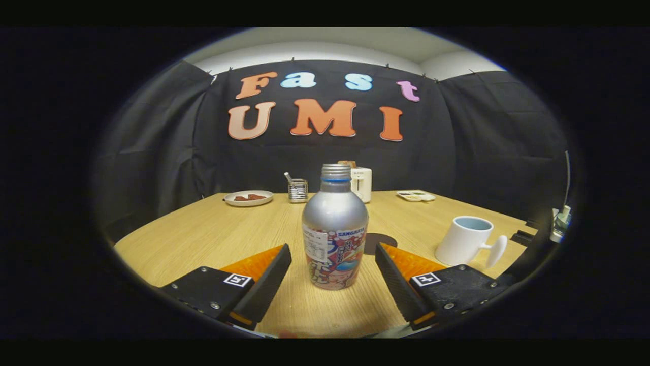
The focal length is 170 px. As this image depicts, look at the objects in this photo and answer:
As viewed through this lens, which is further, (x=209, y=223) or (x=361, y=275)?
(x=209, y=223)

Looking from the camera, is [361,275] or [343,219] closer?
[343,219]

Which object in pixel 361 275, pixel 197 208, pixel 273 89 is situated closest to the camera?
pixel 361 275

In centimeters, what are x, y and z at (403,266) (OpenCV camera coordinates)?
(5.2, 6.1, 9.5)

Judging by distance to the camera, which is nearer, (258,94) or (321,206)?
(321,206)

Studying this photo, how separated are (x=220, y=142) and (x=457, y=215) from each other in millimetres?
1143

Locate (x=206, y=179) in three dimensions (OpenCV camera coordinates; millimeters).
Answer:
(-703, -70, 770)

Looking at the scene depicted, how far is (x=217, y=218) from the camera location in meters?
0.372

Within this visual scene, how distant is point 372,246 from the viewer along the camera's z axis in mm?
266

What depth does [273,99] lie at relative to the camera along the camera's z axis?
0.728m

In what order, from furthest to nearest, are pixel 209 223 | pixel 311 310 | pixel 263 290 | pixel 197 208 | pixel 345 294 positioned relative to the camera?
1. pixel 197 208
2. pixel 209 223
3. pixel 345 294
4. pixel 311 310
5. pixel 263 290

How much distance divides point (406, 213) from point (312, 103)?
729 millimetres

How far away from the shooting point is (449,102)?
2.388 feet

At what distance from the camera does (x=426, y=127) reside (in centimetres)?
79.1

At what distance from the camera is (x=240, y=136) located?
0.759 metres

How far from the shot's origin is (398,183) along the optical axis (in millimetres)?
847

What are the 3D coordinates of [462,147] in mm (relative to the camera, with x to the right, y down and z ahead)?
(824, -301, 740)

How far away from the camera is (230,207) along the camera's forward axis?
491 mm

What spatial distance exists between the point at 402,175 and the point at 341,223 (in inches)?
32.46

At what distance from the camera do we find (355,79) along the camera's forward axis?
727 mm

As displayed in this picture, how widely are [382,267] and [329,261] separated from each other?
0.047m

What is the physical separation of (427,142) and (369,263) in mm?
899

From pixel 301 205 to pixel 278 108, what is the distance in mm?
604
